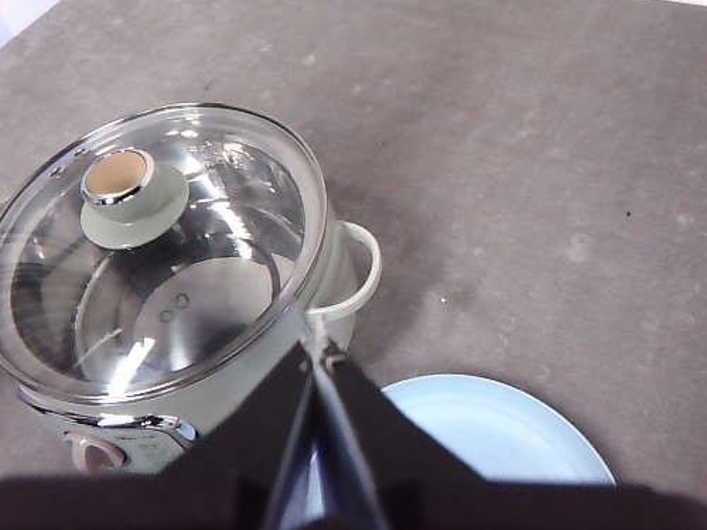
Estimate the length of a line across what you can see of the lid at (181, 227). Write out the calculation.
Actual span: about 20.9 cm
Endpoints: (0, 361), (300, 141)
Span in pixels = sqrt((300 - 0)^2 + (361 - 141)^2) = 372 px
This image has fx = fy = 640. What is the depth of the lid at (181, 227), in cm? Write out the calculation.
Distance = focal length * actual span / span in pixels = 640 * 20.9 / 372 = 36.0 cm
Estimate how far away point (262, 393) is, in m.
0.102
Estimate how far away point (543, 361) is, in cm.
43.0
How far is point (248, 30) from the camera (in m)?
0.731
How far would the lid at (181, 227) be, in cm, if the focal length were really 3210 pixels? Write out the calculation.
Distance = focal length * actual span / span in pixels = 3210 * 20.9 / 372 = 180.3 cm
